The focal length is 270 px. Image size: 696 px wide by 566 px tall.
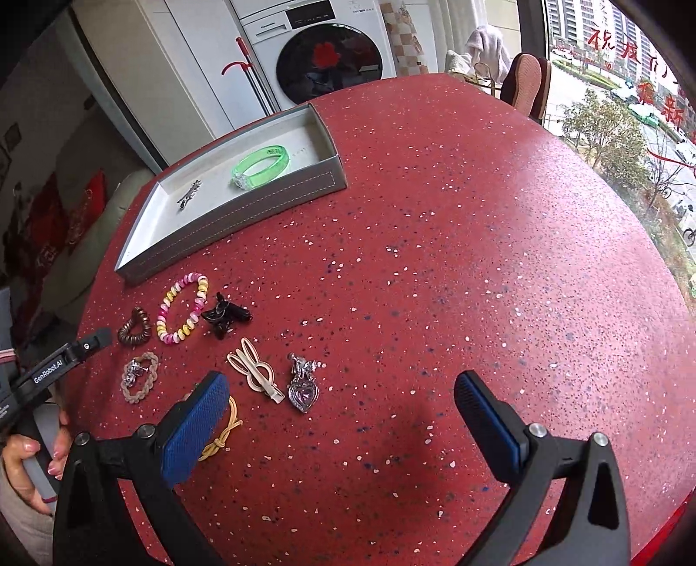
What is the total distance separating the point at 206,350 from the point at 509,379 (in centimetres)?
21.0

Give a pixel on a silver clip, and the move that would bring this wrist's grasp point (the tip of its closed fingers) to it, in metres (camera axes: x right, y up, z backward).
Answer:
(189, 200), offset (-0.221, 0.176, -0.196)

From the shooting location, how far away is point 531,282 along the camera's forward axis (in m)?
0.146

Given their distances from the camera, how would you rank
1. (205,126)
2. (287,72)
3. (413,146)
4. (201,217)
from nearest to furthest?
(201,217)
(413,146)
(205,126)
(287,72)

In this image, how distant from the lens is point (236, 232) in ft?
0.822

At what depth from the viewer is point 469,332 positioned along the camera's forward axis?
14.4 centimetres

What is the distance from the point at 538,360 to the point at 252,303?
0.661 feet

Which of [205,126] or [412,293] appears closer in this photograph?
[412,293]

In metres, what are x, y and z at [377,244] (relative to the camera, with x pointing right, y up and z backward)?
(0.027, 0.039, -0.195)

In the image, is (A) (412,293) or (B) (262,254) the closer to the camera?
(A) (412,293)

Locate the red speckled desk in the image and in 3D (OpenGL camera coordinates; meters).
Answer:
(478, 217), at (0.108, 0.062, -0.183)

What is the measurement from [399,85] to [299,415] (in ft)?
1.761

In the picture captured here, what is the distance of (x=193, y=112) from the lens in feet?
2.448

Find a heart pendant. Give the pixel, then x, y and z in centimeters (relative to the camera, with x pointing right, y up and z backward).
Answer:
(303, 387), at (-2.2, -5.3, -15.0)

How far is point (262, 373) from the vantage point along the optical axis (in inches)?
6.53

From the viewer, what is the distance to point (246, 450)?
0.464 feet

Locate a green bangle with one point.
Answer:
(260,167)

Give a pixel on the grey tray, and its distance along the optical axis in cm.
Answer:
[244,209], 22.8 cm

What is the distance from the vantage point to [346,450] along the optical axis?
13.0 centimetres

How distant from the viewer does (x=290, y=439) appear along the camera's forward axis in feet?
0.459

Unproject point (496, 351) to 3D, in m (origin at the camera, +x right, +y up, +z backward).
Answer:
(0.090, -0.031, -0.134)

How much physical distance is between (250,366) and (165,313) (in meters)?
0.125
